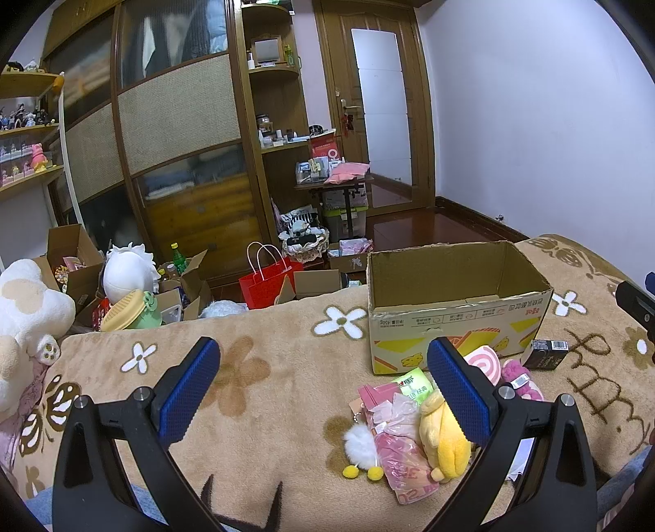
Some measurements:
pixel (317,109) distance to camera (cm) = 156.1
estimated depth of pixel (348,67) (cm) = 146.3
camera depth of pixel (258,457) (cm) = 22.1
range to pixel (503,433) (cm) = 4.5
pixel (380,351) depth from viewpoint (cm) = 28.0
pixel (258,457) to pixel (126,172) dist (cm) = 139.6
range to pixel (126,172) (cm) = 94.4
